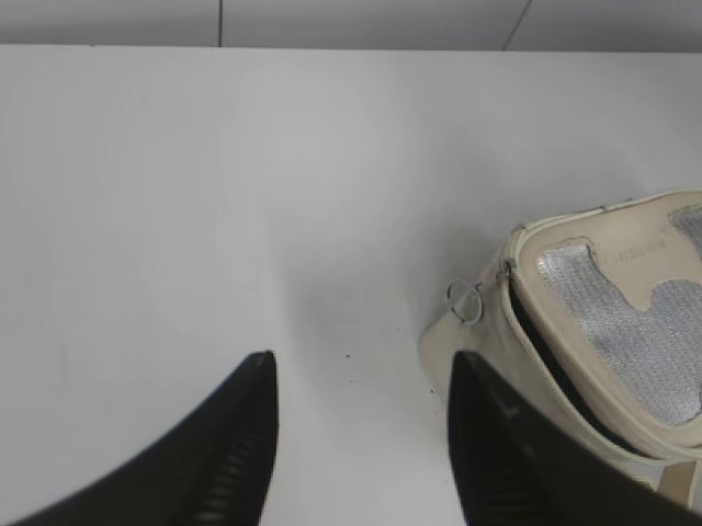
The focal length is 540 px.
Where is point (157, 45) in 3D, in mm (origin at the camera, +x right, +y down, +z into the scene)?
(-204, -210, 572)

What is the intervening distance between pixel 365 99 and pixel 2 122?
333 millimetres

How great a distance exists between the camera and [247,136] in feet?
1.662

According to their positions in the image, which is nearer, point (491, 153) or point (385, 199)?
point (385, 199)

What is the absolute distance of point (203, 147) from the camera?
488 millimetres

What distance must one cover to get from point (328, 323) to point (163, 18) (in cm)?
36.3

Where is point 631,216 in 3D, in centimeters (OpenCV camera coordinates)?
(17.1, -1.7, 33.3)

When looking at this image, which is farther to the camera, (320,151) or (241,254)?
(320,151)

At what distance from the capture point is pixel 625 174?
58.7 cm

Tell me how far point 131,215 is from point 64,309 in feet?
0.296

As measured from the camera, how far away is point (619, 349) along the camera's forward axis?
0.991ft

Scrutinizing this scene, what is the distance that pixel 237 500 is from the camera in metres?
0.087

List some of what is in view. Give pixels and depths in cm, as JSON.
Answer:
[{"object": "bag", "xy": [484, 340], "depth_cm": 32.3}]

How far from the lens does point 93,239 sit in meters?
0.414

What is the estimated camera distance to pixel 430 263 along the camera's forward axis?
46.7cm

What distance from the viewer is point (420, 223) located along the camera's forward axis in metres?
0.491

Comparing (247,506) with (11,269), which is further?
(11,269)

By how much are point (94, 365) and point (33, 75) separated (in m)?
0.294
